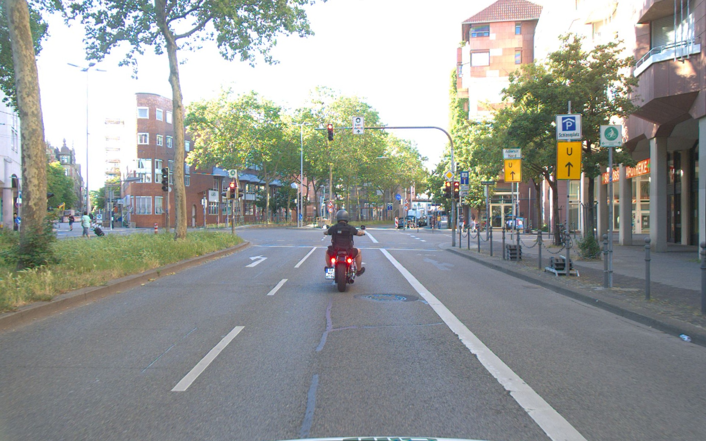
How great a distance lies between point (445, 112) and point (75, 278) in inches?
2591

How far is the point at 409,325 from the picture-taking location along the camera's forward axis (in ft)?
27.9

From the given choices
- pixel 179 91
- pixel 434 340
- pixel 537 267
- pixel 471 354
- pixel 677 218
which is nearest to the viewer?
pixel 471 354

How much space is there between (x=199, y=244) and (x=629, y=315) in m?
14.5

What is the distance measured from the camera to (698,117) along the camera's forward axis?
18.3 m

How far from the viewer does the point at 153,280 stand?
13501mm

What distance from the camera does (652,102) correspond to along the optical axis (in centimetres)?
1982

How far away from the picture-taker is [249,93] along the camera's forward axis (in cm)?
7330

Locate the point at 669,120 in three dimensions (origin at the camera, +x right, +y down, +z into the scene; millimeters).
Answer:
(10940, -3244, 20927)

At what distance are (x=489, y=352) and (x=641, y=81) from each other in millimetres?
17359

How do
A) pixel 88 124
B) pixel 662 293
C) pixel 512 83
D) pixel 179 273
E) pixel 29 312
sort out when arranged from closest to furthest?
pixel 29 312, pixel 662 293, pixel 179 273, pixel 512 83, pixel 88 124

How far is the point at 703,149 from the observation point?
1812 cm

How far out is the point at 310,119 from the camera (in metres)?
69.6

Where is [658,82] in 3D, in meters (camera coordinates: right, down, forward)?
(9.63, -4.12, 19.07)

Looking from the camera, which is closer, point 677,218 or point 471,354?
point 471,354

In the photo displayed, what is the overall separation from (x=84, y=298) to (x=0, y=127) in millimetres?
51329

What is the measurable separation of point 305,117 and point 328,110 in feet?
10.8

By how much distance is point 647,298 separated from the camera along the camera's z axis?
33.8 feet

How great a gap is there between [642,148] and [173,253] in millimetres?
21210

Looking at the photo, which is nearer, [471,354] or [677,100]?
[471,354]

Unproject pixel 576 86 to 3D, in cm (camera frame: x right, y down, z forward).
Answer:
(639, -364, 1740)

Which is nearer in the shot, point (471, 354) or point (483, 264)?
point (471, 354)

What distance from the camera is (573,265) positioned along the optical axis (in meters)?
16.8
